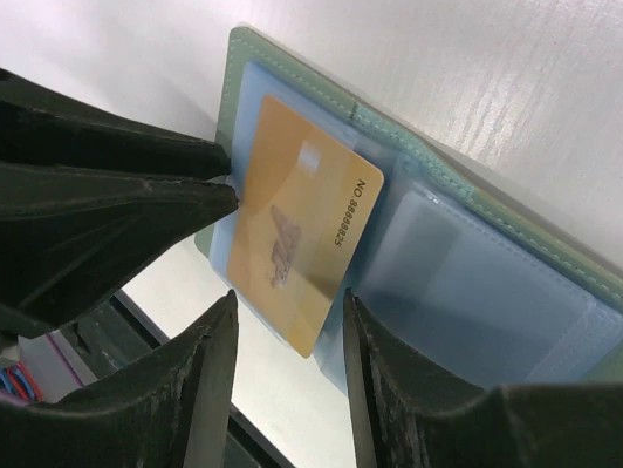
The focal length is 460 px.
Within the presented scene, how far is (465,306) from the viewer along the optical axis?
129 mm

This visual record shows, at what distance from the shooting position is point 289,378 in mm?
215

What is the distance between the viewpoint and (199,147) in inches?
6.75

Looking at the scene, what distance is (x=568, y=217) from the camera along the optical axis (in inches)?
4.34

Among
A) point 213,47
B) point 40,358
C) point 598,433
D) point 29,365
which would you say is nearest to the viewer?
point 598,433

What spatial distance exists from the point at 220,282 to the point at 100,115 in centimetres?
10.0

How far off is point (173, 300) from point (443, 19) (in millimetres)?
213

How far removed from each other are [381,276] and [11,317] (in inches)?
4.53

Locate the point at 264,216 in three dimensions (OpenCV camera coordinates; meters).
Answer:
(-0.018, -0.006, 0.171)

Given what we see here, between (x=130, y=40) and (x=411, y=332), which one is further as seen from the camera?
(x=130, y=40)

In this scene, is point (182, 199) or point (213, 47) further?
point (213, 47)

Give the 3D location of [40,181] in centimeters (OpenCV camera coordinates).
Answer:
(-7.4, -1.4, 12.4)

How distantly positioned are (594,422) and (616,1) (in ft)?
0.30

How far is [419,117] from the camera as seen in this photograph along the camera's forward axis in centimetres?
12.7

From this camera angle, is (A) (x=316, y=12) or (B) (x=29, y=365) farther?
(B) (x=29, y=365)

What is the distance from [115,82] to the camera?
22.6 cm

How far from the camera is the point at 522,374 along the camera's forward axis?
0.13 m

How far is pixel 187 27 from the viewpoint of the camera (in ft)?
0.58

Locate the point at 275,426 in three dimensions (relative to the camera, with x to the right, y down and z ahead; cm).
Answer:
(-1.9, 10.2, 24.2)

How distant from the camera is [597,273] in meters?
0.11

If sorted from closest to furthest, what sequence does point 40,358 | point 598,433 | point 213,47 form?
point 598,433, point 213,47, point 40,358

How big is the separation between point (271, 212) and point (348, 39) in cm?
6.4

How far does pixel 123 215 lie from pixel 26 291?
0.124 ft
